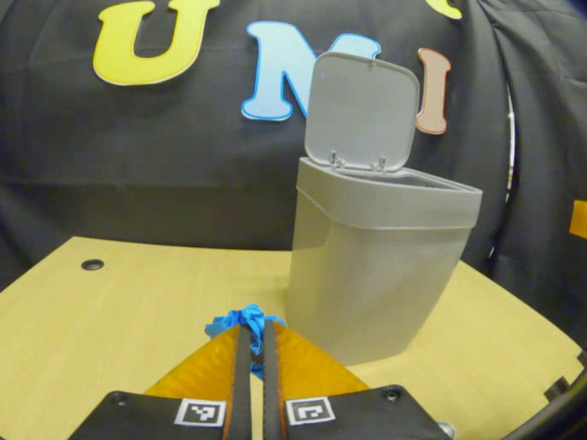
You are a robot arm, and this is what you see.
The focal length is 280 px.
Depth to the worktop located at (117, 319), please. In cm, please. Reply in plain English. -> Judging by eye, the worktop located at (117, 319) is 35.4 cm from the camera.
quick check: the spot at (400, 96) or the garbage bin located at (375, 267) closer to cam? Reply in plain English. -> Measured from the camera, the closer of the spot at (400, 96) and the garbage bin located at (375, 267) is the garbage bin located at (375, 267).
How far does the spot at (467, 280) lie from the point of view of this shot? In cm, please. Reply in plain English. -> Looking through the camera, the spot at (467, 280) is about 62.8 cm away.
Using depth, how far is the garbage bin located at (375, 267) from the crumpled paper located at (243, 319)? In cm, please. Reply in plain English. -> The distance separating the garbage bin located at (375, 267) and the crumpled paper located at (243, 319) is roughly 17.2 cm.
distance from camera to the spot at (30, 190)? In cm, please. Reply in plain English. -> The camera's distance to the spot at (30, 190) comes out to 52.5 cm.
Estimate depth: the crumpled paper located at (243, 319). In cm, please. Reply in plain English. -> The crumpled paper located at (243, 319) sits 14.6 cm from the camera.
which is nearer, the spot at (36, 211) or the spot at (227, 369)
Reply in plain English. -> In the depth comparison of the spot at (36, 211) and the spot at (227, 369), the closer one is the spot at (227, 369).
